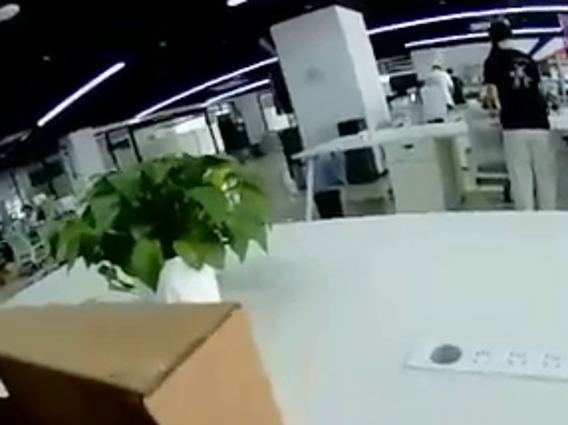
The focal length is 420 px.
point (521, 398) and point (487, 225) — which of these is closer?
point (521, 398)

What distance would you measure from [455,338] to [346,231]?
543 millimetres

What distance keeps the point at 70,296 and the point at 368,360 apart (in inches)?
38.18

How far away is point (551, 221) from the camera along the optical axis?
0.756m

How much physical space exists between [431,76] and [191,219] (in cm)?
528.2

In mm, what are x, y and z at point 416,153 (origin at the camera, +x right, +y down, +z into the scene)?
(970, -467, 3006)

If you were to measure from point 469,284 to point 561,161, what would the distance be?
2236 mm

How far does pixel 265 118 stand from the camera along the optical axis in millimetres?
6179

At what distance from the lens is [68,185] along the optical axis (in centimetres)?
596.5

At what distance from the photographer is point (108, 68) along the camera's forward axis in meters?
4.852

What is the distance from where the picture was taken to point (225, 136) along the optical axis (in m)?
6.217

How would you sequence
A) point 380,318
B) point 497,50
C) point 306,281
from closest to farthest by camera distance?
point 380,318
point 306,281
point 497,50

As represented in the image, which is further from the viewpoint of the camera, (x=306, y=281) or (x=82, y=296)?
(x=82, y=296)

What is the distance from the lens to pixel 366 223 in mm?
1020

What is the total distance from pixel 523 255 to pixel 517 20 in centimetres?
594.2

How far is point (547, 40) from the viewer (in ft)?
15.423

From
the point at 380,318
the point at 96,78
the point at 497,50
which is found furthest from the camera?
the point at 96,78

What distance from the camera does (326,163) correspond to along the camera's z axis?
4.317 meters

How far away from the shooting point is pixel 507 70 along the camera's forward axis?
2.265 meters

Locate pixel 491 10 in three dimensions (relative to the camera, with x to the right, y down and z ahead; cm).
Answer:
(292.7, -307.4, 502.4)

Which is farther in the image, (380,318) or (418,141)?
(418,141)

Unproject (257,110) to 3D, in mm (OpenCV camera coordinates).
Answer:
(-381, -1571, 6257)

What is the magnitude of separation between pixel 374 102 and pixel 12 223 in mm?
5415
